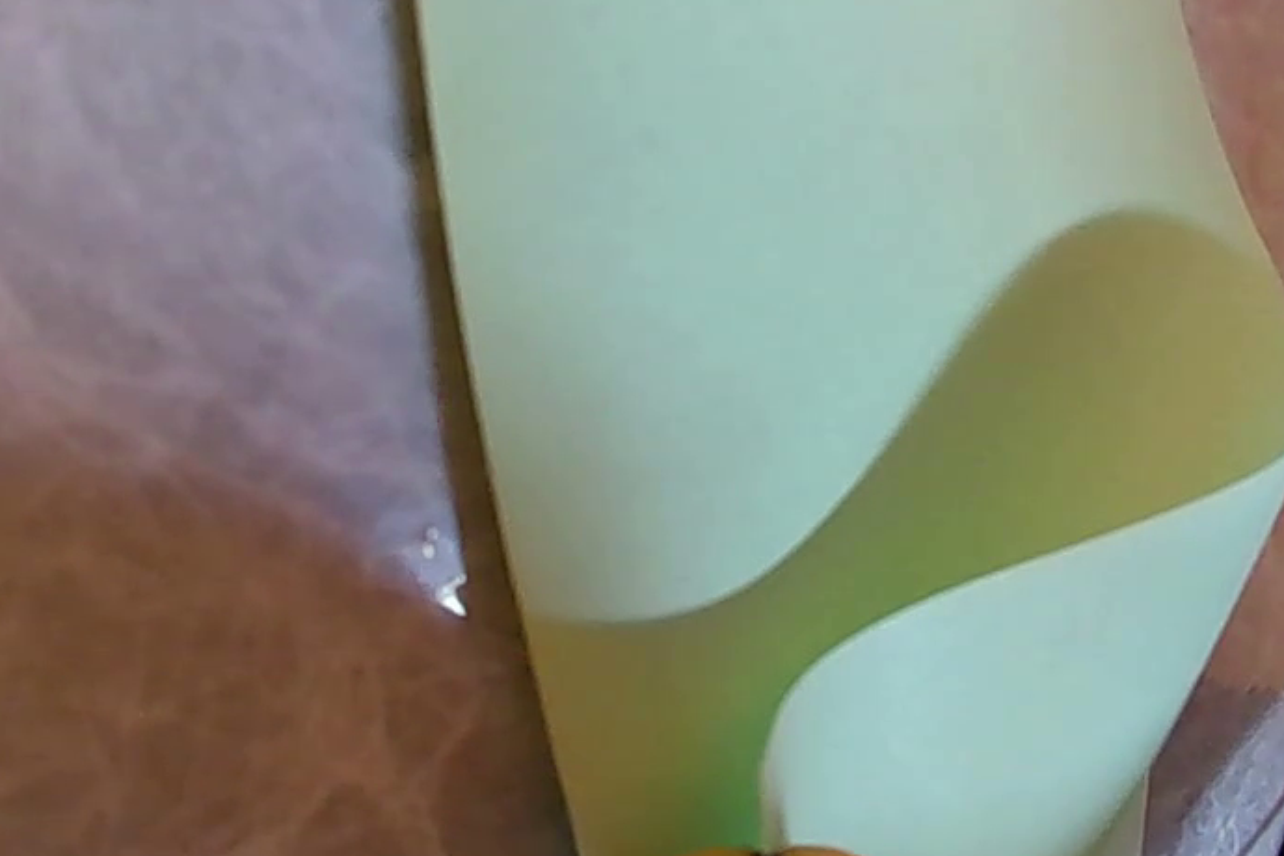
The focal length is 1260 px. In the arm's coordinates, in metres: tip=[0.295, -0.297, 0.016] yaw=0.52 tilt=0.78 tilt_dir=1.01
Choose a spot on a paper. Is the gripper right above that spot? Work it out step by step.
Paper: pixel (896, 376)
Going straight down, the gripper lands at: (629, 817)
Error right in the picture ≈ 0.030 m
Error up in the picture ≈ 0.034 m
Picture right, in the arm's axes = (cos(yaw), sin(yaw)) = (cos(0.52), sin(0.52)) = (0.868, 0.497)
Picture up, in the arm's axes = (-sin(yaw), cos(yaw)) = (-0.497, 0.868)
Move = error right × picture right + error up × picture up = 0.030 × (0.868, 0.497) + 0.034 × (-0.497, 0.868) = (0.009, 0.044) m
Target = tip + move = (0.295, -0.297) + (0.009, 0.044) = (0.304, -0.253) m
Length of the move = √(0.009² + 0.044²) = 0.045 m
Lined up (within 0.02 m)? 0.045 ≥ 0.02, so no
